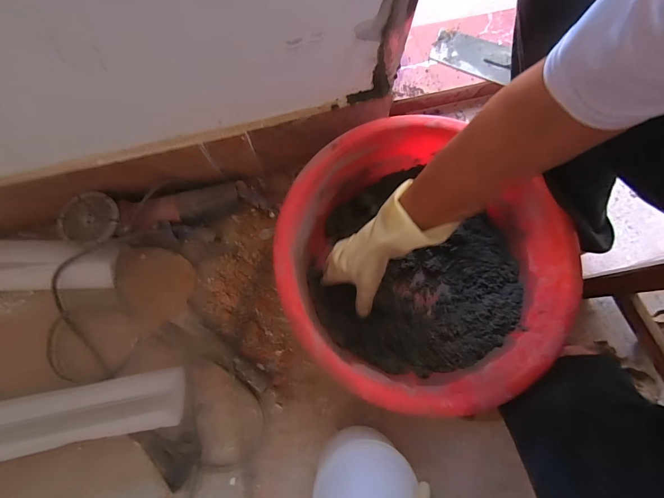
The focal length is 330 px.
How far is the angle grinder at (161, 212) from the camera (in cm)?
58.9
